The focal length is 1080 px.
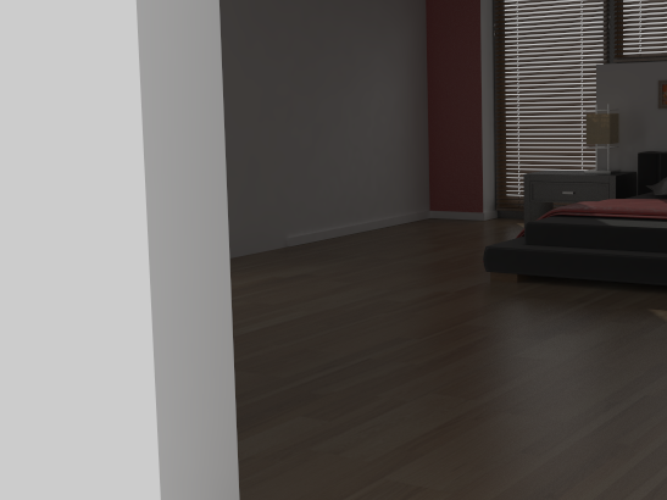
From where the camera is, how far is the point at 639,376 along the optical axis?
12.4 feet

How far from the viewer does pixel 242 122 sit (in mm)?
6974

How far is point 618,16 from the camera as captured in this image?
26.3 feet

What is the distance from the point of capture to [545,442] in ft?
10.1

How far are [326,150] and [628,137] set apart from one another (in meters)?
2.19

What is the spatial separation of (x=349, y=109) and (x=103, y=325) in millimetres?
6173

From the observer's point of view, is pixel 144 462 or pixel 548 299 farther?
pixel 548 299

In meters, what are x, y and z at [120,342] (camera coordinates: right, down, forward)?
(-0.37, 0.16, 1.87)

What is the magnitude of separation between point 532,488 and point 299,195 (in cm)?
493

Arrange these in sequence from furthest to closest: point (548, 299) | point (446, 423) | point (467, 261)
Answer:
point (467, 261)
point (548, 299)
point (446, 423)

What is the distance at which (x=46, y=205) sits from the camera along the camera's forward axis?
6.36 feet

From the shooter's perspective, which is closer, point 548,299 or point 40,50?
point 40,50

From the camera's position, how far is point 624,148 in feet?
25.5

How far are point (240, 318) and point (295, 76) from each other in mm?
2837

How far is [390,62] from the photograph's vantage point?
27.4ft

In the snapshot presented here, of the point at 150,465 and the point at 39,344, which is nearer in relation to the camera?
the point at 150,465

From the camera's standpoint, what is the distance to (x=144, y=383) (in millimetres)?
1849

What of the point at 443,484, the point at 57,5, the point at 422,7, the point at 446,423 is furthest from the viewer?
the point at 422,7

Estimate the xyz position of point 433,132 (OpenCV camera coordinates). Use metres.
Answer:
(0.82, -0.96, 8.82)

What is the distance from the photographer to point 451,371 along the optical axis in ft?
12.9

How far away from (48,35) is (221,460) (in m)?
0.81

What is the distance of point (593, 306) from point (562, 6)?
3893mm

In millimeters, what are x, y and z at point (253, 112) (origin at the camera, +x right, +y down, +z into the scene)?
(-524, -897, 7057)
